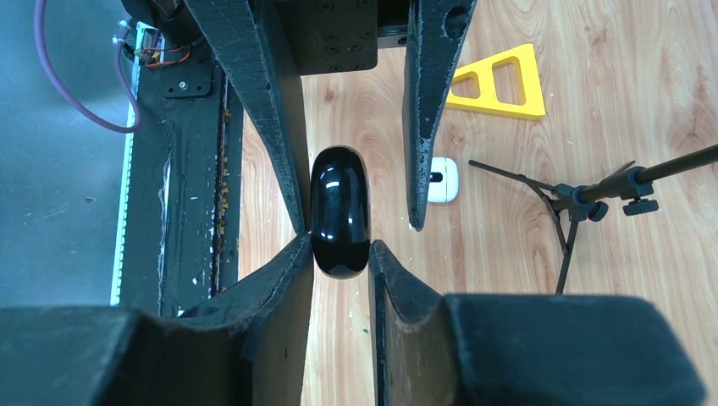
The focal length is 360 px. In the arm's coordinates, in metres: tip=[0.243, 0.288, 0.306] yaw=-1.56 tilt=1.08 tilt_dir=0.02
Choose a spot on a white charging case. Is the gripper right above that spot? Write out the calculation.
White charging case: pixel (444, 169)
Going straight down, the gripper lands at: (340, 244)
Gap right in the picture ≈ 0.099 m
Gap up in the picture ≈ 0.107 m
Picture right, in the arm's axes = (cos(yaw), sin(yaw)) = (cos(-1.56), sin(-1.56)) = (0.011, -1.000)
Picture up, in the arm's axes = (-sin(yaw), cos(yaw)) = (1.000, 0.011)
Move = gap right × picture right + gap up × picture up = 0.099 × (0.011, -1.000) + 0.107 × (1.000, 0.011) = (0.108, -0.098) m
Target = tip + move = (0.243, 0.288) + (0.108, -0.098) = (0.351, 0.190) m
Distance to move = √(0.108² + (-0.098)²) = 0.146 m
Lined up (within 0.02 m)? 0.146 ≥ 0.02, so no
